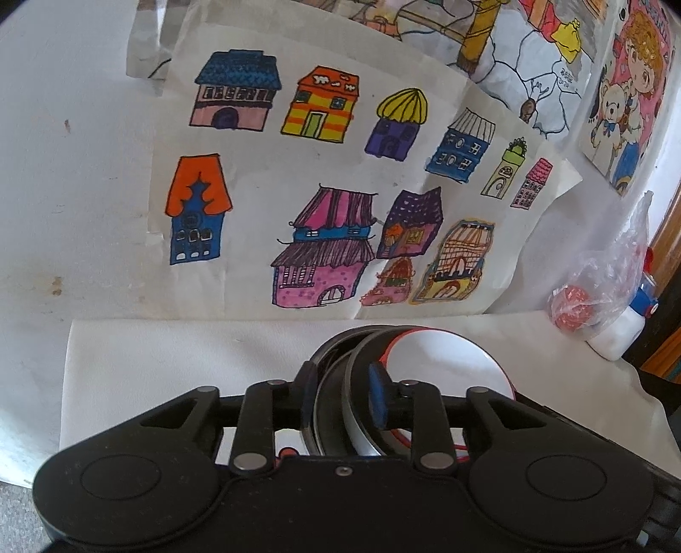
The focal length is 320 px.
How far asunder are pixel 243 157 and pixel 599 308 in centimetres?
48.8

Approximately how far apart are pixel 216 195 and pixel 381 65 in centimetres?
13.2

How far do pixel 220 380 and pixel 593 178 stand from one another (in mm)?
471

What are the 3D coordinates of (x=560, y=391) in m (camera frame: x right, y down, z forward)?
(0.260, 0.116, 0.304)

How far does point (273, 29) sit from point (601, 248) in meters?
0.52

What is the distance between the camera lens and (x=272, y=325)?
258 millimetres

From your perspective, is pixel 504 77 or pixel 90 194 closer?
pixel 90 194

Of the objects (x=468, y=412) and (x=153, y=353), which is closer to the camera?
(x=468, y=412)

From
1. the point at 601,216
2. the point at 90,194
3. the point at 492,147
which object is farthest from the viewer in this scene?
the point at 601,216

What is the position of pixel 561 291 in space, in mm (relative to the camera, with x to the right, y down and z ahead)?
(340, -4, 413)

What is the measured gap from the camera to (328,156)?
0.19m

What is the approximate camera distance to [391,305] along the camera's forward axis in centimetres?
30.5

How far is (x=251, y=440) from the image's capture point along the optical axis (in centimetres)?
6.7

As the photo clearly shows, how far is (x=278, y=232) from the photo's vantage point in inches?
8.49

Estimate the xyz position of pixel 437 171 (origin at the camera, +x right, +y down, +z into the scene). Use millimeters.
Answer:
(72, -93, 223)

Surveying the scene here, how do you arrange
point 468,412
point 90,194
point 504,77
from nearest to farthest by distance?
point 468,412 → point 90,194 → point 504,77

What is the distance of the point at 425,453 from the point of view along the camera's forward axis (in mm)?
63

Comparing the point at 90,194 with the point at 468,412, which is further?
the point at 90,194

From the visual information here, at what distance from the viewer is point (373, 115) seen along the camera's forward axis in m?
0.18

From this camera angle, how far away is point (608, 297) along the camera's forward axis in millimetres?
349

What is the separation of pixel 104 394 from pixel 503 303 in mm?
444

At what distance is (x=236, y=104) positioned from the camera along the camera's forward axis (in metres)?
0.15

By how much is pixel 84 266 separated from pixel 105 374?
7.8cm
